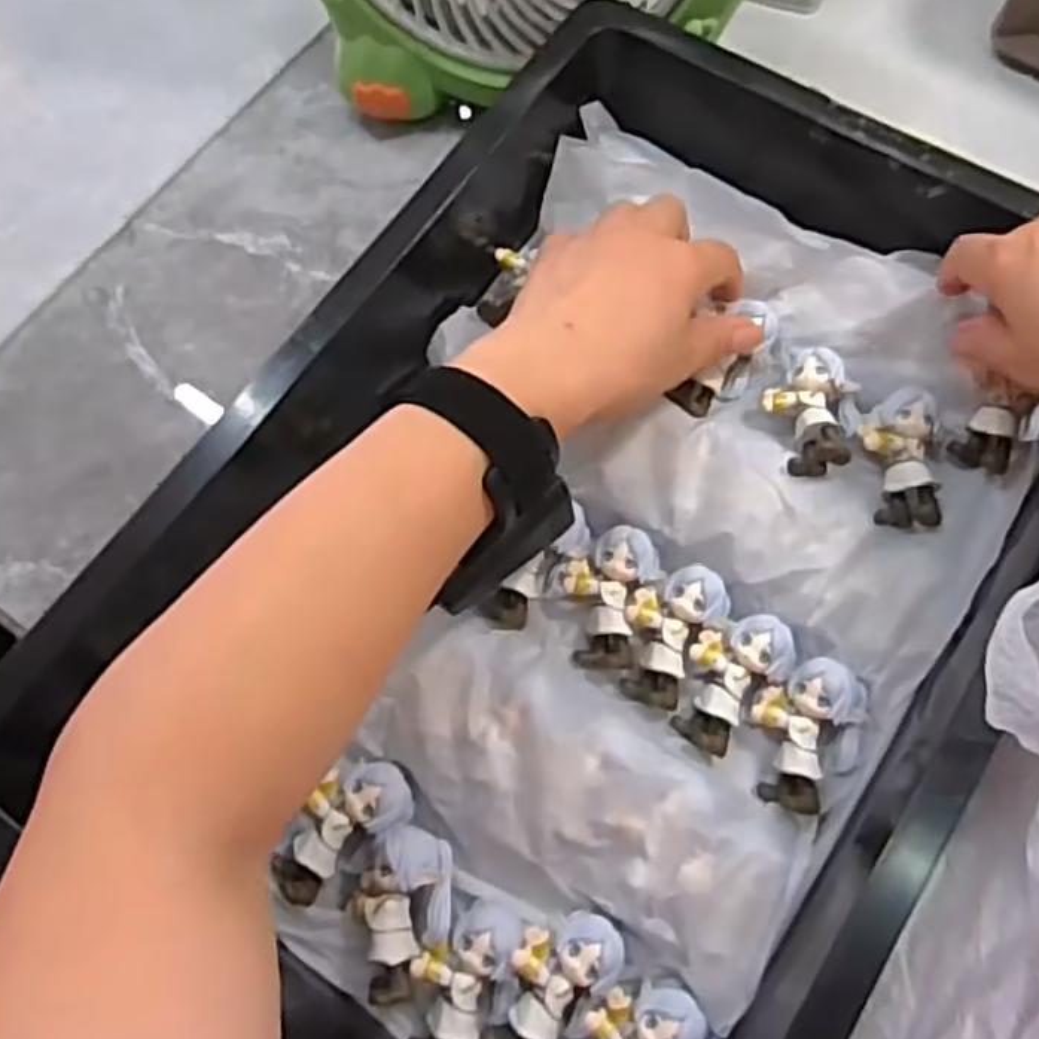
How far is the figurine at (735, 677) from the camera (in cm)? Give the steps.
Opposite edges: (778, 618), (680, 734)
True size ≈ 6.4 cm
Size in pixels = √((778 - 680)² + (734 - 618)²) = 152 px
Focal length ≈ 930 px
Distance = focal length · true size / size in pixels = 930 · 6.4 / 152 = 39.2 cm
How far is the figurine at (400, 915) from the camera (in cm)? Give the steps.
Opposite edges: (399, 824), (398, 1002)
True size ≈ 7.0 cm
Size in pixels = √((399 - 398)² + (1002 - 824)²) = 178 px
Distance = focal length · true size / size in pixels = 930 · 7.0 / 178 = 36.6 cm
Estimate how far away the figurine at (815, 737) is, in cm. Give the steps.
Opposite edges: (811, 658), (811, 818)
True size ≈ 6.5 cm
Size in pixels = 818 - 658 = 160 px
Distance = focal length · true size / size in pixels = 930 · 6.5 / 160 = 37.8 cm
